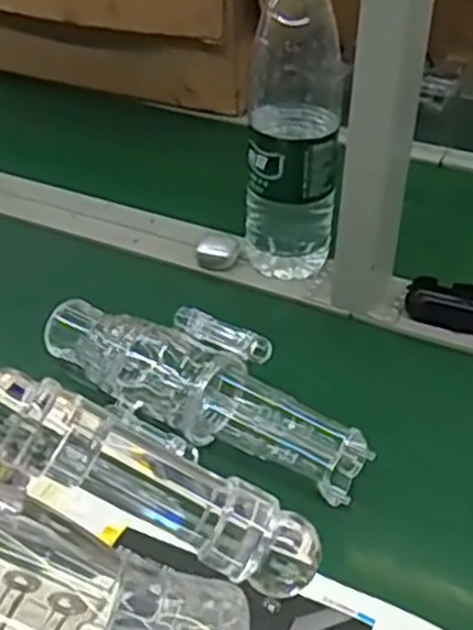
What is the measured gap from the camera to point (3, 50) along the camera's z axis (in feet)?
4.27

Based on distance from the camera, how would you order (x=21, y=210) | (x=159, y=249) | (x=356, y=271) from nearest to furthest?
(x=356, y=271) → (x=159, y=249) → (x=21, y=210)

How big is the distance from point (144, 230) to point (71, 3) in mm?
450

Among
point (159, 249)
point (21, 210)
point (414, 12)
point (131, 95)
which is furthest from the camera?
point (131, 95)

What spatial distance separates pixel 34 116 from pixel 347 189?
2.839ft

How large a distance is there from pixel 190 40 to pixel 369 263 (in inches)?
20.92

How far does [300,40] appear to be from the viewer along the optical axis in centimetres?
71.4

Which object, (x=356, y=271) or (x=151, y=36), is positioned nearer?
(x=356, y=271)

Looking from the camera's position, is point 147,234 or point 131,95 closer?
point 147,234

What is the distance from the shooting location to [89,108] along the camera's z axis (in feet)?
4.41

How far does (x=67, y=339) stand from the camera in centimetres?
74.1

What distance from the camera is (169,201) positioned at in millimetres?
1346

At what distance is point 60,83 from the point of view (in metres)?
1.34

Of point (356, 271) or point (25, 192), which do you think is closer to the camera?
point (356, 271)

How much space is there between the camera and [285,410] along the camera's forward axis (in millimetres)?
615

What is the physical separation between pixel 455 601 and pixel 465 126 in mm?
678

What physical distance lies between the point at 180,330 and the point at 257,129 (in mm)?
224

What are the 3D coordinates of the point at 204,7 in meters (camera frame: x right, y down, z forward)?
(-0.043, -0.417, 1.069)

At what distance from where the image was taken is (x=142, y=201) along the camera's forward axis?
137.2 centimetres

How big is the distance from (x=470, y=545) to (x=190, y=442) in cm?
57.4

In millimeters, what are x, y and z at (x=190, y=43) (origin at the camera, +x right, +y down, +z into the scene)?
(-66, -386, 1123)

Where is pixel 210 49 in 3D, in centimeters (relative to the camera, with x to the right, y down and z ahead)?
(-3.7, -37.7, 111.7)

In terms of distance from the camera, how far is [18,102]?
140.7cm
